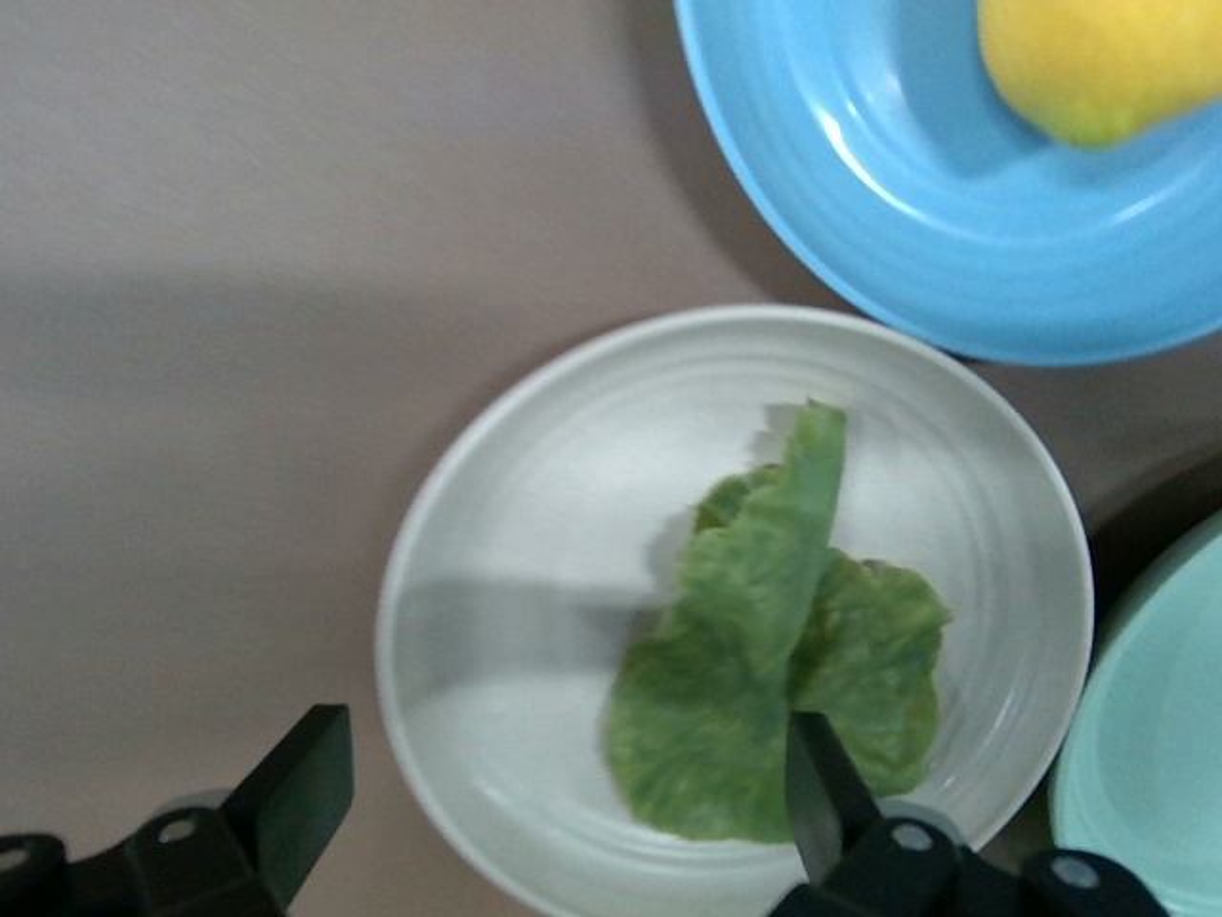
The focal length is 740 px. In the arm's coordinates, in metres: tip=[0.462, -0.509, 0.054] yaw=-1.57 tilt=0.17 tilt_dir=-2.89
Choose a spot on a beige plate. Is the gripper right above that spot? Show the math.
Beige plate: at (516, 629)
Where the gripper would land: (573, 625)
Gap right in the picture ≈ -0.017 m
Gap up in the picture ≈ 0.000 m
Picture right, in the arm's axes = (cos(yaw), sin(yaw)) = (cos(-1.57), sin(-1.57)) = (0.001, -1.000)
Picture up, in the arm's axes = (-sin(yaw), cos(yaw)) = (1.000, 0.001)
Move = gap right * picture right + gap up * picture up = -0.017 * (0.001, -1.000) + 0.000 * (1.000, 0.001) = (0.000, 0.017) m
Target = tip + move = (0.462, -0.509) + (0.000, 0.017) = (0.462, -0.492) m
Length of the move = sqrt(0.000^2 + 0.017^2) = 0.017 m
Lined up (within 0.02 m)? 0.017 < 0.02, so yes
